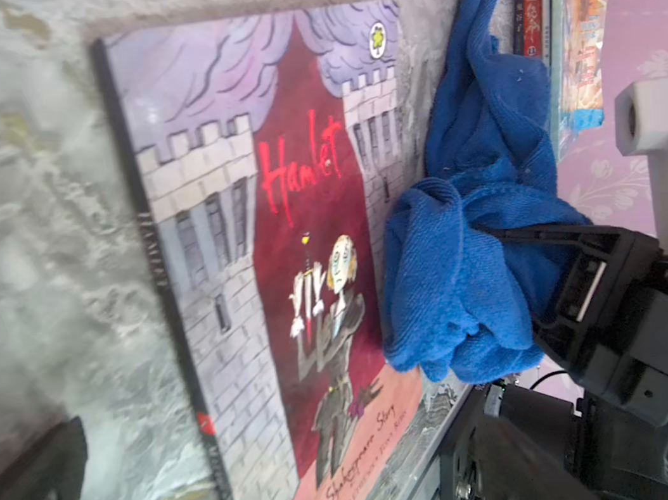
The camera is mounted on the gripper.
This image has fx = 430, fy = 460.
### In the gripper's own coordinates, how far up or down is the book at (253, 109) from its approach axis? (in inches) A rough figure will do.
2 inches up

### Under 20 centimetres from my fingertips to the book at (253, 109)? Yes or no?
Yes

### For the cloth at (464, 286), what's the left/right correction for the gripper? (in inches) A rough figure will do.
3 inches right

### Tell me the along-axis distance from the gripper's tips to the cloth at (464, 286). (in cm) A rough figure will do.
~9 centimetres

